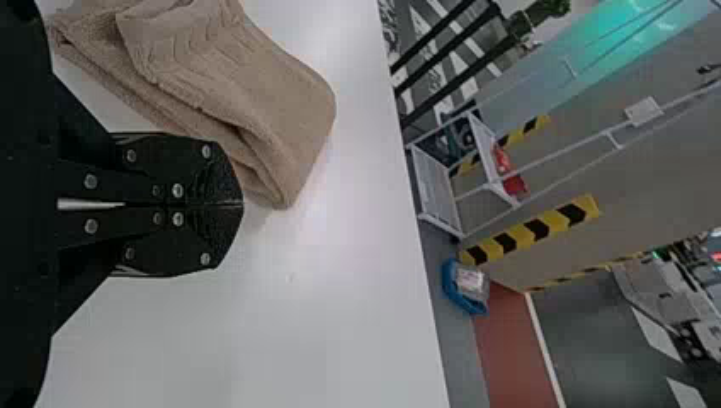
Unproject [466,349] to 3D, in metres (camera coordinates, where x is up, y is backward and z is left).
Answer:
(-0.757, -1.893, -0.519)

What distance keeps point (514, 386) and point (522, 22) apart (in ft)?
28.732

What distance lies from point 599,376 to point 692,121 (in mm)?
2406

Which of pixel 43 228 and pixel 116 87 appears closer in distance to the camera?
pixel 43 228

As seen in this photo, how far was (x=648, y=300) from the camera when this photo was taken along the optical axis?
5958 millimetres

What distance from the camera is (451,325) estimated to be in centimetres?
188.8

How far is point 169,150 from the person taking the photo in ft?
0.509

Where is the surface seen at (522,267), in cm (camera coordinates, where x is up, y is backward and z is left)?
(-41.3, -232.4, -99.1)

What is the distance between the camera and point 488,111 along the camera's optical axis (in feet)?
8.274

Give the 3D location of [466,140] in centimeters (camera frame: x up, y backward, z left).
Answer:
(44.3, -262.6, -71.7)

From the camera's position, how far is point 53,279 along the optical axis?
99 mm

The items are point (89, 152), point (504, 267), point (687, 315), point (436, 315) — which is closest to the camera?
point (89, 152)

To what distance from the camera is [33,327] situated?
9.7cm

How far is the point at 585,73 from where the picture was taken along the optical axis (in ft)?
6.890

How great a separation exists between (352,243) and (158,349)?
20.4cm

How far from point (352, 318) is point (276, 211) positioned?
4.67 inches

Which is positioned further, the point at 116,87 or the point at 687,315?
the point at 687,315

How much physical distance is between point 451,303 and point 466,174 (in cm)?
90.1

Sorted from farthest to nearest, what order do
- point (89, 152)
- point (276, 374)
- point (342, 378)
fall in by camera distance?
1. point (342, 378)
2. point (276, 374)
3. point (89, 152)

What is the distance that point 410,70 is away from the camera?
3182mm

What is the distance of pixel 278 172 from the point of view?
0.978 feet

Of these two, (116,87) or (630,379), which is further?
(630,379)

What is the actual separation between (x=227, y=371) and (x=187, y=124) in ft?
0.596
